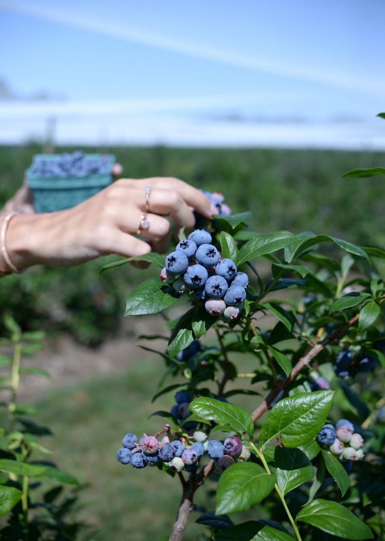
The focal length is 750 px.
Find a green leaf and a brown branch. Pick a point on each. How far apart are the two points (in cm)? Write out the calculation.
Green leaf: at (328, 239), depth: about 57.5 cm
Brown branch: at (300, 368), depth: about 60.4 cm
Difference across the image: about 10.4 cm
Depth difference = 60.4 - 57.5 = 2.9 cm
Straight-line distance = sqrt(difference across the image^2 + depth difference^2) = sqrt(10.4^2 + 2.9^2) = 10.8 cm
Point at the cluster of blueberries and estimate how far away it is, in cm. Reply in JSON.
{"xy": [181, 451], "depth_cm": 56.4}
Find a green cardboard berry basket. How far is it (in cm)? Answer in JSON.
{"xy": [65, 185], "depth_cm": 106.1}
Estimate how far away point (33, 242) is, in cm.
83.3
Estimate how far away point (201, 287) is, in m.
0.529
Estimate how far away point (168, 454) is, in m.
0.550
